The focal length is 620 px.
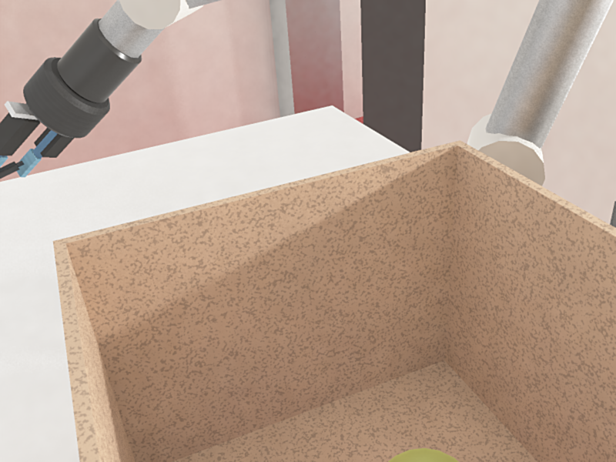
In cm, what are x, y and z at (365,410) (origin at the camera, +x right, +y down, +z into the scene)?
(4.9, 15.4, 53.1)

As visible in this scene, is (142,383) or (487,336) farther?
(487,336)

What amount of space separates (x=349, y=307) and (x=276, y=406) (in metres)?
0.106

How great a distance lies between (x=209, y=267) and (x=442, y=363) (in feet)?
0.857

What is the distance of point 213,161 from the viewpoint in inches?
39.97

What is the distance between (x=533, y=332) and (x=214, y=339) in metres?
0.231

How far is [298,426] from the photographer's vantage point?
1.708 ft

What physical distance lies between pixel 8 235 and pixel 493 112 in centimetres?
66.6

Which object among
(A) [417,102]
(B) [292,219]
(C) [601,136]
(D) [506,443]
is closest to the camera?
(B) [292,219]

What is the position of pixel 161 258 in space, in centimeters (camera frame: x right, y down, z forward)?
(-9.8, 1.8, 40.9)

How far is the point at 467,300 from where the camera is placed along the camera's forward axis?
51.0 cm

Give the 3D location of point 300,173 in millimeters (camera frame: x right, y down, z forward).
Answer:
(-11, -89, 953)

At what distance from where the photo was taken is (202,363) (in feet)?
1.522

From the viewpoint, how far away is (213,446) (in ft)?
1.668

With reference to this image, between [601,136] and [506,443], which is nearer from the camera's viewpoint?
[506,443]

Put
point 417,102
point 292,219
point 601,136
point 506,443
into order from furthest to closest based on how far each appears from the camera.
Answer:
point 417,102 > point 601,136 > point 506,443 > point 292,219

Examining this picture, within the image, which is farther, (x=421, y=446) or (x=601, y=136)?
(x=601, y=136)

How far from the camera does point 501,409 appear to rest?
50.4cm

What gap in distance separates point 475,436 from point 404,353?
9.1cm

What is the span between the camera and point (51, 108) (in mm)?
604

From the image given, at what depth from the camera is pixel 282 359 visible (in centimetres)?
49.5

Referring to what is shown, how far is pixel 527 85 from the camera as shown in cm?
47.4

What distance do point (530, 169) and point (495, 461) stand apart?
232mm
